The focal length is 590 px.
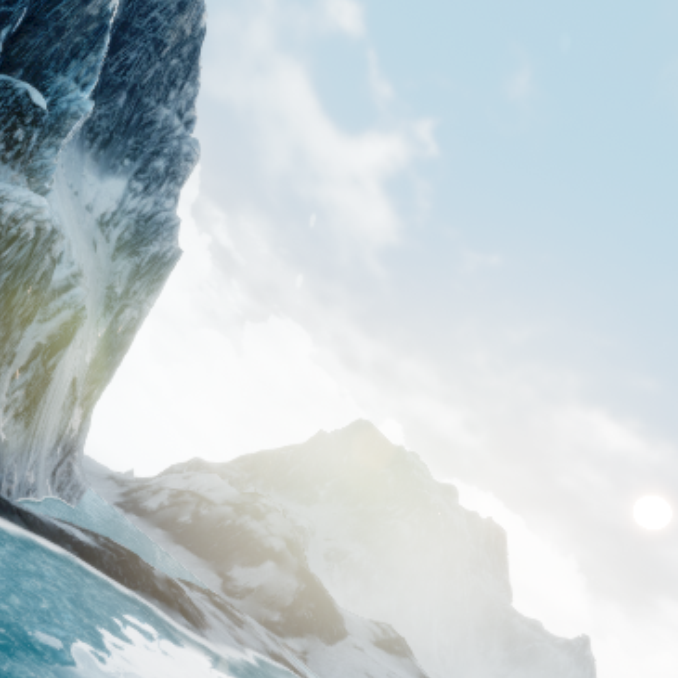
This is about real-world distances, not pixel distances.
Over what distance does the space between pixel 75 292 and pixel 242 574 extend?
2076 centimetres

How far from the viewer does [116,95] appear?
26.1 metres

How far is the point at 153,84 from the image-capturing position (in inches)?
1117

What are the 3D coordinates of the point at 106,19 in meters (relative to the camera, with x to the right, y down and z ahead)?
(-5.77, -7.62, 15.63)

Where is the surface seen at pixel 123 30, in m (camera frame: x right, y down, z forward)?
(-9.10, -12.49, 26.51)

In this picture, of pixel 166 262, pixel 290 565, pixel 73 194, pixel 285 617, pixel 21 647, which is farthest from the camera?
pixel 290 565

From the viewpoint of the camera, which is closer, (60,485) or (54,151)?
(54,151)

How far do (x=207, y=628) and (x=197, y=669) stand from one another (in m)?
4.05

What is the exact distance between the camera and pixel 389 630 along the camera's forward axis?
3598 cm

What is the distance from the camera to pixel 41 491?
63.5 feet

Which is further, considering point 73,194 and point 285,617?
point 285,617

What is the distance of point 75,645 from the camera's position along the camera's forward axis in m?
9.39

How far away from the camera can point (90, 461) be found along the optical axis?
41591 mm

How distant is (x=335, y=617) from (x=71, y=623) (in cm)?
2425

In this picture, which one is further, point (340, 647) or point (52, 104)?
point (340, 647)

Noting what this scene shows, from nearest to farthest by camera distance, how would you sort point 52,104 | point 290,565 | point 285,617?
point 52,104, point 285,617, point 290,565

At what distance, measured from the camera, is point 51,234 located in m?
13.1

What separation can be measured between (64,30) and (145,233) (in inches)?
475

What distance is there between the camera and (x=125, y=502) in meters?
35.2

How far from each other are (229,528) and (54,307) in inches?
881

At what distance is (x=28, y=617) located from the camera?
9.09m

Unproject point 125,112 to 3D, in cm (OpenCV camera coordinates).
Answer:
(-925, -939, 2669)

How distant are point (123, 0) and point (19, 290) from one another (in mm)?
18183
